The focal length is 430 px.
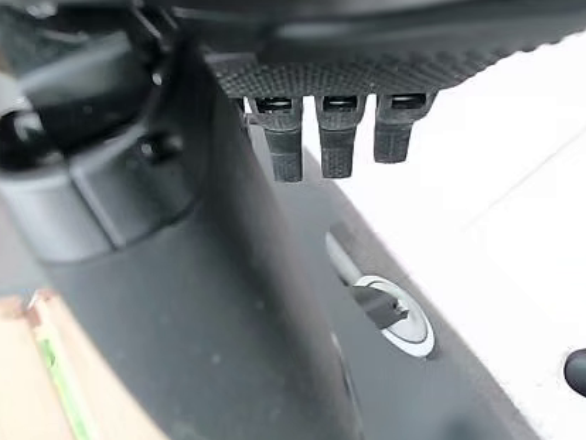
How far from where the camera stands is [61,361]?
1.104 ft

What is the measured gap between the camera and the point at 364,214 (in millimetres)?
643

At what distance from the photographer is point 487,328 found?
1.834 feet

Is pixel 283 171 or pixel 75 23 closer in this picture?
pixel 75 23

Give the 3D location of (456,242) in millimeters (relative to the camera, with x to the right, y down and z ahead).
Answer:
(216, 30, 572)

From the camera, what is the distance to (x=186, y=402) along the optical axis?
0.069 m

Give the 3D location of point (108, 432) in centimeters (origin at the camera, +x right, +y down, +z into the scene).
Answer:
(-14.1, 16.1, 31.8)

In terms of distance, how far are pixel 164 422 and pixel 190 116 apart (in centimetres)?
5.1

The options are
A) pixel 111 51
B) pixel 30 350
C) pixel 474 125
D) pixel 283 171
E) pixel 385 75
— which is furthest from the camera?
pixel 474 125

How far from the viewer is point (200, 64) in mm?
57

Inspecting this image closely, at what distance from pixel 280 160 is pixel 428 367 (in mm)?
481

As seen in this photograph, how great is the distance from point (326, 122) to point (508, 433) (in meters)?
0.587

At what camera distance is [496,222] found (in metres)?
0.547

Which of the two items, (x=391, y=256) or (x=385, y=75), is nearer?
(x=385, y=75)

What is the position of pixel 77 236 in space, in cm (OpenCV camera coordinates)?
(-2.8, 0.2, 5.3)

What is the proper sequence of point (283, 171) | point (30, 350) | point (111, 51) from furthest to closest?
1. point (30, 350)
2. point (283, 171)
3. point (111, 51)

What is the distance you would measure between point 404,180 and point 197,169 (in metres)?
0.577

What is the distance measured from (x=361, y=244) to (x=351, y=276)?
69mm

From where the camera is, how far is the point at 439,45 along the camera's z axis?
6.3 cm

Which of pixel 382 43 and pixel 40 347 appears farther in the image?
pixel 40 347

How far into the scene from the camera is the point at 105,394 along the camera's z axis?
0.336 meters

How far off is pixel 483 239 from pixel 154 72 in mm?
569

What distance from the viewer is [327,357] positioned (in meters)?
0.085
